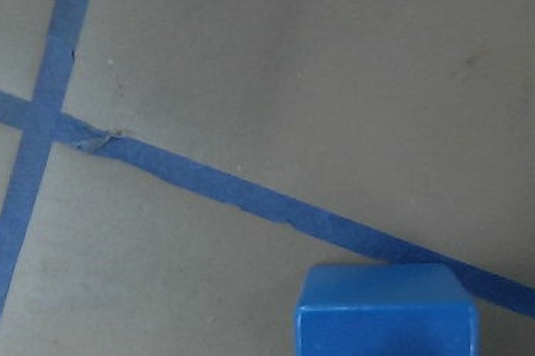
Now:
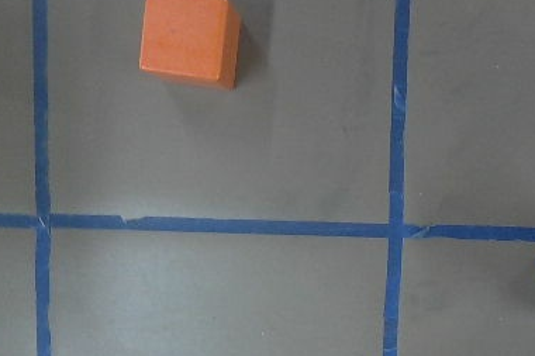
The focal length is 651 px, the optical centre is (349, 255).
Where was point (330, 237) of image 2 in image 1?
out of view
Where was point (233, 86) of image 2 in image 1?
out of view
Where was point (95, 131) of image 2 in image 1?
out of view
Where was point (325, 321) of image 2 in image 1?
out of view
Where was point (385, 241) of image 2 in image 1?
[15, 133]
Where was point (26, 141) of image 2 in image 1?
out of view
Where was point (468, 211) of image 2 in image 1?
[199, 132]
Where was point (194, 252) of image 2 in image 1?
out of view
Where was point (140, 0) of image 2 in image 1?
out of view
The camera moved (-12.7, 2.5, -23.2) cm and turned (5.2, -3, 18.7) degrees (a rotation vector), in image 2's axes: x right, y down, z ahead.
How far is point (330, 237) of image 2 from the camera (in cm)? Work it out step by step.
Match in image 1: out of view, so can't triangulate
Depth ≈ 45.3 cm
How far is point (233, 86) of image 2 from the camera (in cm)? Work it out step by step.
Match in image 1: out of view, so can't triangulate
Depth ≈ 43.9 cm
